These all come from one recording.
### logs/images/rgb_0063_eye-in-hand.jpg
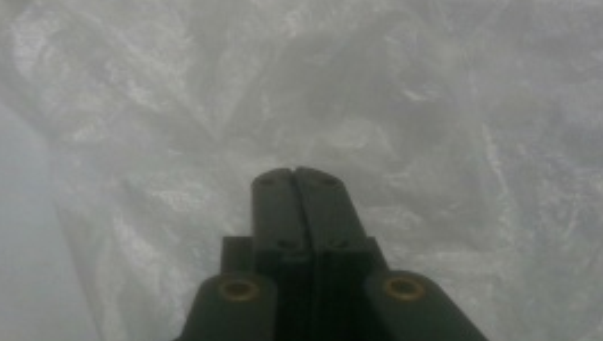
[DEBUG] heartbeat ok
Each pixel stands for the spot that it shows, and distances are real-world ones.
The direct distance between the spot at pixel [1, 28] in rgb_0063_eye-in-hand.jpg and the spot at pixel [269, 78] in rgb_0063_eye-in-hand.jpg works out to 86 millimeters.
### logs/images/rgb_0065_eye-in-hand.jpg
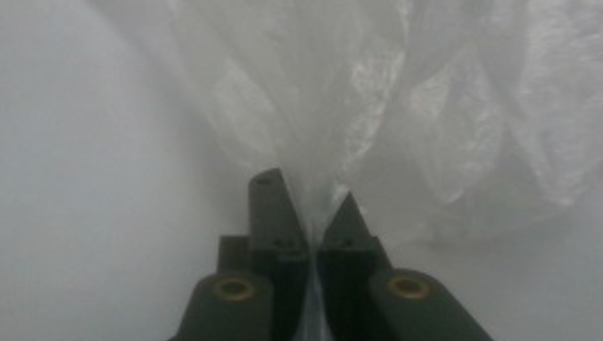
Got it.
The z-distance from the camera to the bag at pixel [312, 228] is 91 millimeters.
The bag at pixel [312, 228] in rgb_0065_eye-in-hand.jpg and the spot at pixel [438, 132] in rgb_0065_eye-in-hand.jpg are 74 millimeters apart.
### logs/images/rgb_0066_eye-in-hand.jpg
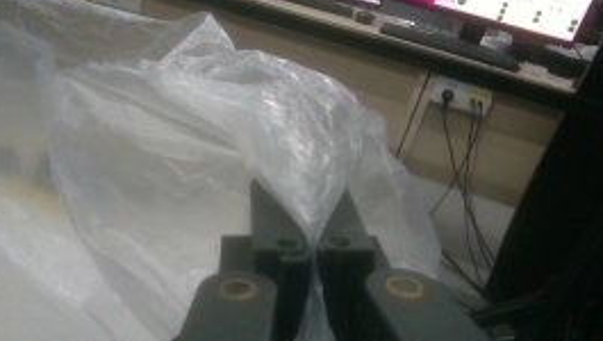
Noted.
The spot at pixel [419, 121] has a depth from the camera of 1700 millimeters.
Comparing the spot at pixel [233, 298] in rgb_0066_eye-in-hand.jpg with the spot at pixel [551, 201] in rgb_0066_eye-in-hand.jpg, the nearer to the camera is the spot at pixel [233, 298] in rgb_0066_eye-in-hand.jpg.
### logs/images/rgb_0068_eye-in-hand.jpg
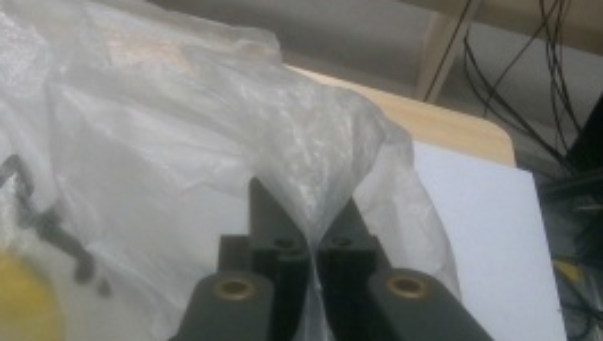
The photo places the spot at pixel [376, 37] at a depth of 2138 millimeters.
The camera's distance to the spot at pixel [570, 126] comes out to 1568 millimeters.
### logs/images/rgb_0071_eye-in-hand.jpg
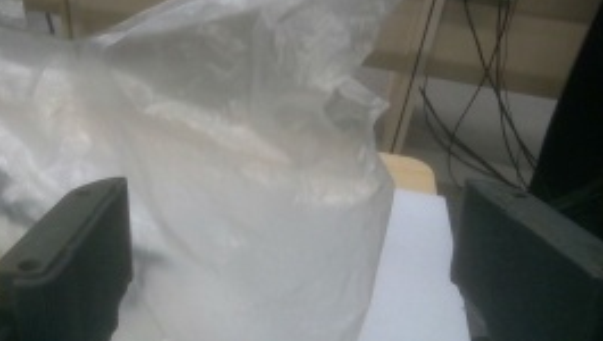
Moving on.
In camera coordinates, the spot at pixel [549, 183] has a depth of 1348 millimeters.
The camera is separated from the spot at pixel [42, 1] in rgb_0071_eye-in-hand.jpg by 1671 millimeters.
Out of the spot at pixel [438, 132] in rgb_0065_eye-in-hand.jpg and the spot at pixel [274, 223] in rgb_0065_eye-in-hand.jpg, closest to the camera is the spot at pixel [274, 223] in rgb_0065_eye-in-hand.jpg.
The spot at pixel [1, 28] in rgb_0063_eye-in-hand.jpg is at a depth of 145 millimeters.
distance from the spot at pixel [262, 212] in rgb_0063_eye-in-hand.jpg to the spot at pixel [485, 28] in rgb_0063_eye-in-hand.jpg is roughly 96 millimeters
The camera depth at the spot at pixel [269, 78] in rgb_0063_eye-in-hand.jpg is 140 millimeters.
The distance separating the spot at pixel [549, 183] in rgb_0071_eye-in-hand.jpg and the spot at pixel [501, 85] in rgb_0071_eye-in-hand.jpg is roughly 379 millimeters.
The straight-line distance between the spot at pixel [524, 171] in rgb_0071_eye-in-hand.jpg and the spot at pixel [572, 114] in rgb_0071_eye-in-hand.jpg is 490 millimeters.
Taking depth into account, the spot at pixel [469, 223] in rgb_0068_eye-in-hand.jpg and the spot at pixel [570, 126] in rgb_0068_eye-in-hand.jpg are 1420 millimeters apart.
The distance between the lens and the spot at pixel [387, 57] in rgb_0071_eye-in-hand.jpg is 1659 millimeters.
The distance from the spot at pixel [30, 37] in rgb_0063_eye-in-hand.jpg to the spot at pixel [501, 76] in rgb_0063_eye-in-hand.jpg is 136 millimeters.
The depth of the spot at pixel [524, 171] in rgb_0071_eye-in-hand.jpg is 1695 millimeters.
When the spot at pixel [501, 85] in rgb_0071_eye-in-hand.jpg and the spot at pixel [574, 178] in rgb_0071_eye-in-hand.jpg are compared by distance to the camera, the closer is the spot at pixel [574, 178] in rgb_0071_eye-in-hand.jpg.
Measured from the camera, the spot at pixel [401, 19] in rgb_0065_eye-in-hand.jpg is 165 millimeters away.
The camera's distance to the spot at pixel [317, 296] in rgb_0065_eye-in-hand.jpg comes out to 83 millimeters.
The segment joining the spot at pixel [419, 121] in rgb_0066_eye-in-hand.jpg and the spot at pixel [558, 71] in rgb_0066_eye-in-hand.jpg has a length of 518 millimeters.
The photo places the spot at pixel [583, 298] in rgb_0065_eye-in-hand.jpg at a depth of 147 millimeters.
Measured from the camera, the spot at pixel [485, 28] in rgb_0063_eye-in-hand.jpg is 148 millimeters away.
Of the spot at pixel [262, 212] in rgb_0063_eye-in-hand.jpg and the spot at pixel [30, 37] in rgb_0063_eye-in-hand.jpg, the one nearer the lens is the spot at pixel [262, 212] in rgb_0063_eye-in-hand.jpg.
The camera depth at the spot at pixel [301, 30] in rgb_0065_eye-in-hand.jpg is 152 millimeters.
